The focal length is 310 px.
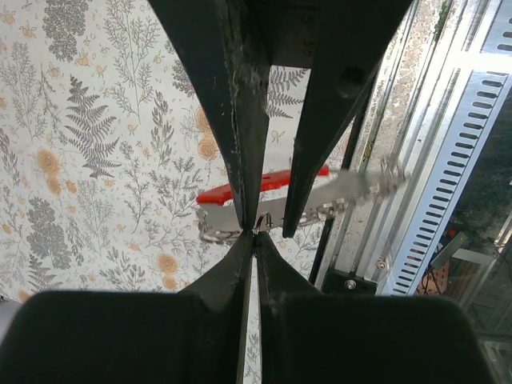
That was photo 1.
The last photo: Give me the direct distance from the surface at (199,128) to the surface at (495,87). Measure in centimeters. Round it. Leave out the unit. 34
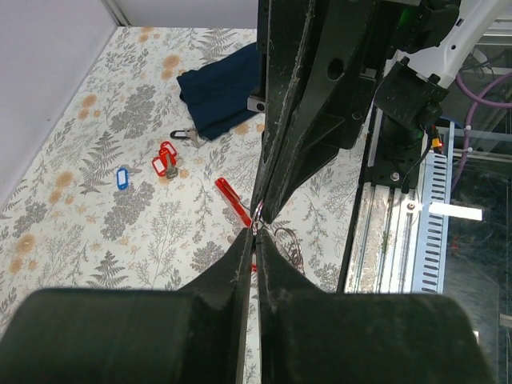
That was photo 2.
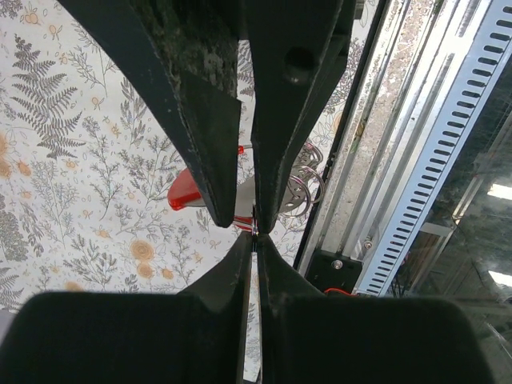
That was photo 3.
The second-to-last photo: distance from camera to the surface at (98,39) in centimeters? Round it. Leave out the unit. 83
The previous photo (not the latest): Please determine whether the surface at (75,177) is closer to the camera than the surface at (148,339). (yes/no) no
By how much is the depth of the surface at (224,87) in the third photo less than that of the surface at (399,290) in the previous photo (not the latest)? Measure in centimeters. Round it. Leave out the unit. 33
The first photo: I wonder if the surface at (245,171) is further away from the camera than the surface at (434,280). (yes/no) no
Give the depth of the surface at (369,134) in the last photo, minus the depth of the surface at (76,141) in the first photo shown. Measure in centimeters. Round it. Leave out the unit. -13
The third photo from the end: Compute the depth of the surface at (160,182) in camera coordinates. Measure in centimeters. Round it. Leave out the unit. 47
